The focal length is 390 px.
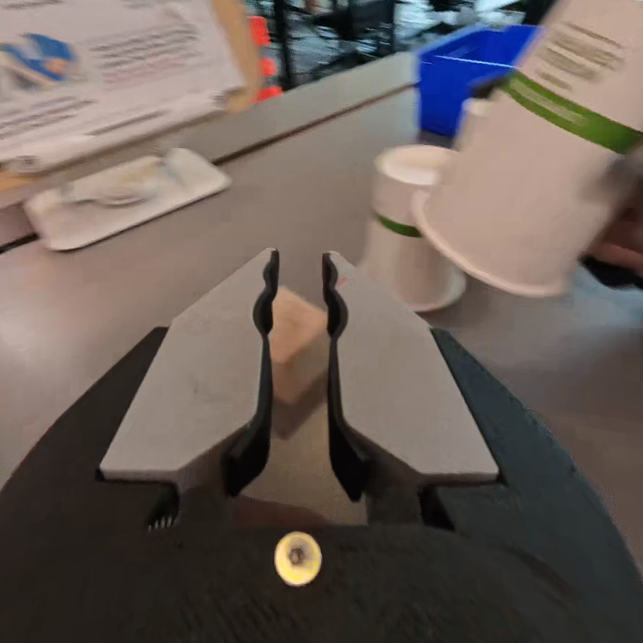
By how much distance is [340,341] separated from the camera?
92 millimetres

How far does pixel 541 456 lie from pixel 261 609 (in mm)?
51

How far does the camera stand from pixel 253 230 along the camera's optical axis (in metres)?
0.418

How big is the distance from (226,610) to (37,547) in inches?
1.17

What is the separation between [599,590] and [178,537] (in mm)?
55

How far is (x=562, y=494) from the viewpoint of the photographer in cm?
6.6

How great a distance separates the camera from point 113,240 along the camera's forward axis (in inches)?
16.40

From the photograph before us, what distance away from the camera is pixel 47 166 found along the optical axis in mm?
308

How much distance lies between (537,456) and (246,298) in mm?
73

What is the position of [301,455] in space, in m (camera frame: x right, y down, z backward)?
(-0.014, 0.083, -0.253)

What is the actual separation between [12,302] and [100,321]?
104 mm

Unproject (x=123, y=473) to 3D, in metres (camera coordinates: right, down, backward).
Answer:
(-0.033, 0.024, -0.064)

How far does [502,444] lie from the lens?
73 millimetres

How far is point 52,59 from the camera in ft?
0.979

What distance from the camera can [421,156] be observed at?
288 mm

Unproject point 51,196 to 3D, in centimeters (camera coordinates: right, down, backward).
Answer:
(-36.0, -16.9, -48.1)

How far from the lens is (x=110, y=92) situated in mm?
329
